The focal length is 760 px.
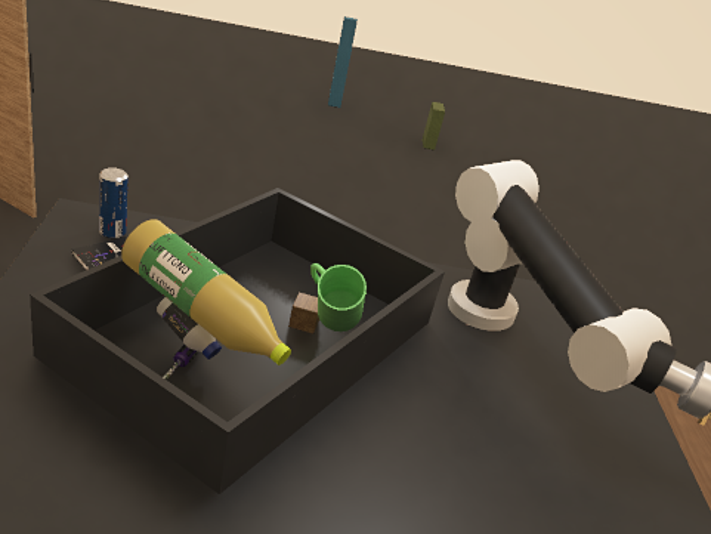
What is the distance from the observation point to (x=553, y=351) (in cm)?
148.5

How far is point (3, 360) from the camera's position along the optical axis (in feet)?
3.80

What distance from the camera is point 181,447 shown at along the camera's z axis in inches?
40.72

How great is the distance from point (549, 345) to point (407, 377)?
338 millimetres

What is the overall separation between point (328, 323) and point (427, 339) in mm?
224

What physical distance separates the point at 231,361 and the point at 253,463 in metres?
0.23

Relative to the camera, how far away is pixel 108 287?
1.24 meters

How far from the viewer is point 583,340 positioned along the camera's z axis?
3.869 feet

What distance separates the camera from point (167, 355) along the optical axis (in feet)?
4.07

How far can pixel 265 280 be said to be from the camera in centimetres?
148.9

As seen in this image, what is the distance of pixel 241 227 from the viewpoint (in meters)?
1.50

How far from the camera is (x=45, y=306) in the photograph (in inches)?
43.52

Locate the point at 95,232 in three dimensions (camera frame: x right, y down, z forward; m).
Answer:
(-0.526, -0.068, 1.517)

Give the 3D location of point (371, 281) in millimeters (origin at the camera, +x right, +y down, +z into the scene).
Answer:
(32, 30, 1507)

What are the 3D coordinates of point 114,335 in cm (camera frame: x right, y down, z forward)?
(-40.6, 11.5, 125.8)

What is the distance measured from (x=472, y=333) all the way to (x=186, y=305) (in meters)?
0.59
